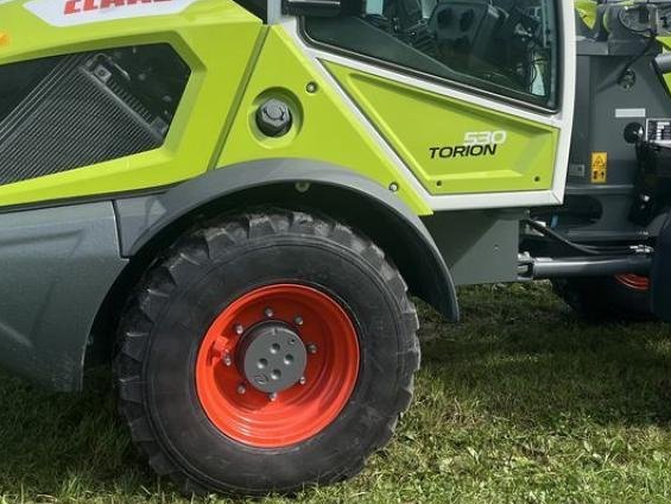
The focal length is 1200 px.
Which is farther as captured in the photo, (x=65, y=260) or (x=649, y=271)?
(x=649, y=271)

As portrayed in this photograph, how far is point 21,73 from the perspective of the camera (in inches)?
152

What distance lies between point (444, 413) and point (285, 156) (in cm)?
141

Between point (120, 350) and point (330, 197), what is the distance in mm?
848

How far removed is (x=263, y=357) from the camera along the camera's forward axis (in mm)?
4023

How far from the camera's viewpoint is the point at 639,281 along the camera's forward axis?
550cm

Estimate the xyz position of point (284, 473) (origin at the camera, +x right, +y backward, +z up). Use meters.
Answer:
(-0.16, -4.01, -0.72)

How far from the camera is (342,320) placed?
402 cm

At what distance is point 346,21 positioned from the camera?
4050 millimetres

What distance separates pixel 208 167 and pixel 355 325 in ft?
2.33

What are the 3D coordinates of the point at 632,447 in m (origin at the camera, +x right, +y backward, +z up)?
(1.09, -4.41, -0.71)

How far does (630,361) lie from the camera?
532 centimetres

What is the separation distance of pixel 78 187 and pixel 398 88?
112cm

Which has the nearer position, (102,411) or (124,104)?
(124,104)

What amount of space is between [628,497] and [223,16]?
6.70 feet

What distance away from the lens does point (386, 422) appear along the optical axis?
4.08m

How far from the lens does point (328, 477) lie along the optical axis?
407cm

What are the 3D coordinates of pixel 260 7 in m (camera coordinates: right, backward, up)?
(-0.25, -3.96, 0.81)

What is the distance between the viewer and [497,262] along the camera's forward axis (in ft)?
14.8

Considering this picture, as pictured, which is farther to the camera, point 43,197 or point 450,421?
point 450,421

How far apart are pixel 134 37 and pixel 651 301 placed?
223cm
